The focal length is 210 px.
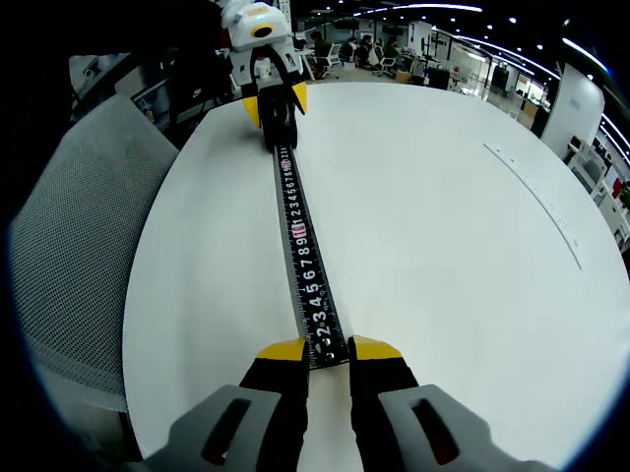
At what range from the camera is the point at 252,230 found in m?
0.184

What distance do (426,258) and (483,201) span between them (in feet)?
0.439

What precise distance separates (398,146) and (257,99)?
0.206 metres

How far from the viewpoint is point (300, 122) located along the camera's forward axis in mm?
320

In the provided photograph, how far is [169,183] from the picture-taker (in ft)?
0.825

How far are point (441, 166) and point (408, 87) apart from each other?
21.12 inches

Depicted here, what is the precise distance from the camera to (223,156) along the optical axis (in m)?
0.272

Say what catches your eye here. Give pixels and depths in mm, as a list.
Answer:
- blade [300,266]: 145 mm

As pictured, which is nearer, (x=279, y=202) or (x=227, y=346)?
(x=227, y=346)

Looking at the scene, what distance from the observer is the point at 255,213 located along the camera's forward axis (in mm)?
196

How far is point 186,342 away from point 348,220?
174mm

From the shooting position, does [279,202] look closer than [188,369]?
No

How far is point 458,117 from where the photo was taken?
369 mm

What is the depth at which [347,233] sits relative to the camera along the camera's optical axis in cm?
17.7

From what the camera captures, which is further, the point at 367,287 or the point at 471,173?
the point at 471,173

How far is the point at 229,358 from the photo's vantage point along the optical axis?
0.394 feet

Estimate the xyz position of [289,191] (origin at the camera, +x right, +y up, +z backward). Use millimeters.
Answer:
(-31, 49, -196)

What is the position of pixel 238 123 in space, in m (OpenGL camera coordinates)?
(-0.172, 0.243, -0.354)
